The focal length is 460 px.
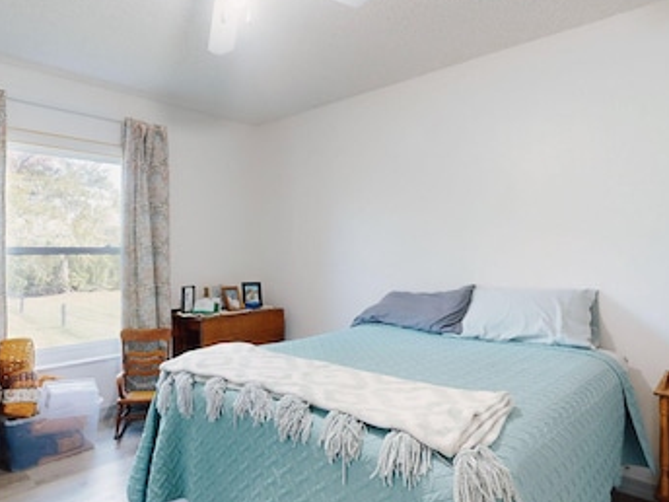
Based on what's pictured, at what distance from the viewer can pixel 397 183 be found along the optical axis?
3.59 m

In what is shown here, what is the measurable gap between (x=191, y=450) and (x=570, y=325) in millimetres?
2024

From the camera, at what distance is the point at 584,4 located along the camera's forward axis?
8.77 ft

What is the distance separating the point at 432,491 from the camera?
4.14ft

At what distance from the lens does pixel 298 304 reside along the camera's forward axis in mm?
4149

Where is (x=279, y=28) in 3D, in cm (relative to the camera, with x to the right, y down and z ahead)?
(-33, -121, 252)

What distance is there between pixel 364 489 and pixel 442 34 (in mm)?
2447

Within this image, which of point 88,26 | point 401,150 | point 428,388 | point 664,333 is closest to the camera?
point 428,388

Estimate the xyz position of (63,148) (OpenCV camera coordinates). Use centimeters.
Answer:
(-194, -73, 294)

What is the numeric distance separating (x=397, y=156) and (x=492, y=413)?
238 centimetres

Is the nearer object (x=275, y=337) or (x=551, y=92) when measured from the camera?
(x=551, y=92)

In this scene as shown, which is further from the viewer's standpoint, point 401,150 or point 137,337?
point 401,150

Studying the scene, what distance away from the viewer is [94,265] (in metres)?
3.20

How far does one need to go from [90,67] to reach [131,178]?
0.82 m

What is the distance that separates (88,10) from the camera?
6.93 feet

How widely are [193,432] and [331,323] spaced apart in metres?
2.16

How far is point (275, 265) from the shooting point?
4.29m

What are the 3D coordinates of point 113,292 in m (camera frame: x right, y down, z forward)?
(-1.74, 0.33, 3.31)

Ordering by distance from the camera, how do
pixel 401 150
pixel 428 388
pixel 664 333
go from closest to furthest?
1. pixel 428 388
2. pixel 664 333
3. pixel 401 150

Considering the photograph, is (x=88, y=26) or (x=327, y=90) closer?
(x=88, y=26)

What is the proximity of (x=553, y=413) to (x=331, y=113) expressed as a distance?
2880 mm

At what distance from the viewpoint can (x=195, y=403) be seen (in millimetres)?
1827

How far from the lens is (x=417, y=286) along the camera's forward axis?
3.49 m
